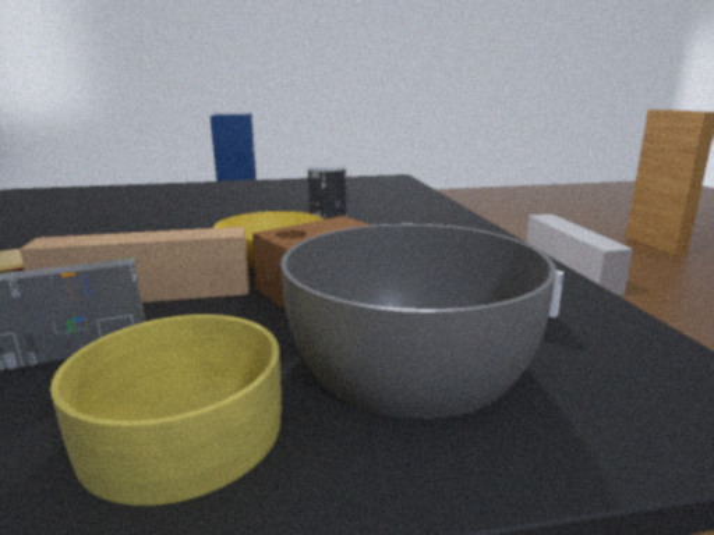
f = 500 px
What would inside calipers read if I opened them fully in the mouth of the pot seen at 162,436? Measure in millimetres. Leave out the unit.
142

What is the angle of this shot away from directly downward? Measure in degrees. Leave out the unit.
71

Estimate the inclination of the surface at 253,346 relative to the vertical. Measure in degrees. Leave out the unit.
1

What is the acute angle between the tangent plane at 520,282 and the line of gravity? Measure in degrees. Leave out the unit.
6

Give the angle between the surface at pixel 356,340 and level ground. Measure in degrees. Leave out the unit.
86

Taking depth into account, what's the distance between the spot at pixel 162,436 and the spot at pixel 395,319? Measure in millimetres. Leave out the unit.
160

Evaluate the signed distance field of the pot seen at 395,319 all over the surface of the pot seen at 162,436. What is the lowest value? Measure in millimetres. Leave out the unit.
21

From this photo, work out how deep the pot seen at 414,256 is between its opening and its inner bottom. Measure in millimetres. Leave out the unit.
95

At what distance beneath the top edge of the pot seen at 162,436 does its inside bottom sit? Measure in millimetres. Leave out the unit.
57

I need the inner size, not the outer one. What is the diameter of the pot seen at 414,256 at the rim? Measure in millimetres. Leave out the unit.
225

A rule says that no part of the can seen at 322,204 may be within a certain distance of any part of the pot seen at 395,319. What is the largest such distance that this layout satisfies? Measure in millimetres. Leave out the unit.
298

